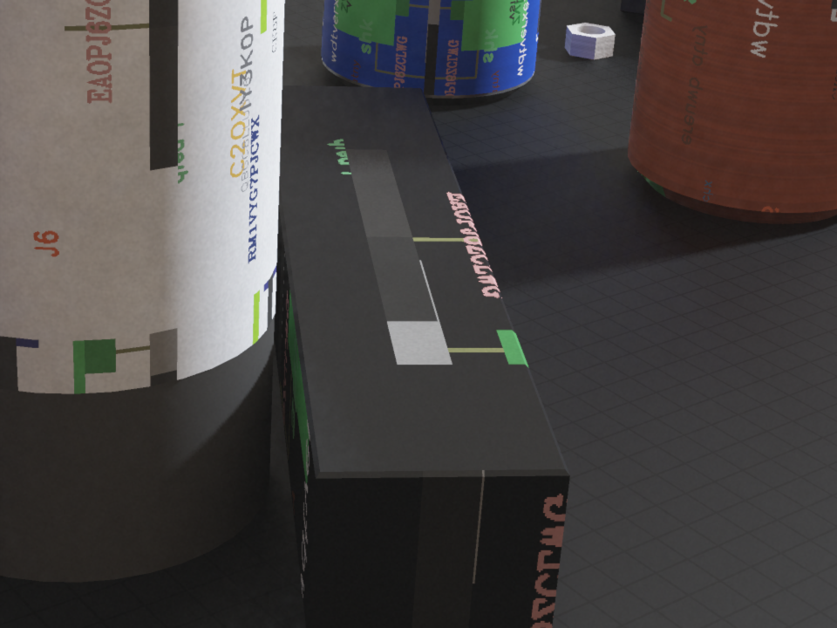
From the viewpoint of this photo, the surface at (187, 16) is 11.2 inches away.
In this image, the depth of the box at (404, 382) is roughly 12.8 inches.
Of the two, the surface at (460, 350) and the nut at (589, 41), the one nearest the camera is the surface at (460, 350).
